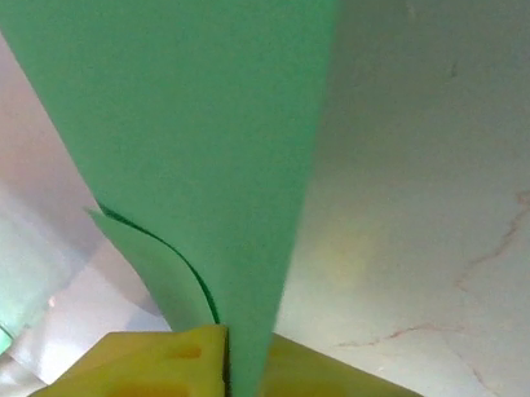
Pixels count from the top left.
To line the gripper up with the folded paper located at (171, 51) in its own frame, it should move 1.0 centimetres to the left and 5.1 centimetres up.
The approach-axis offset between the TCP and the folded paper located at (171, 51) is 1.7 centimetres.
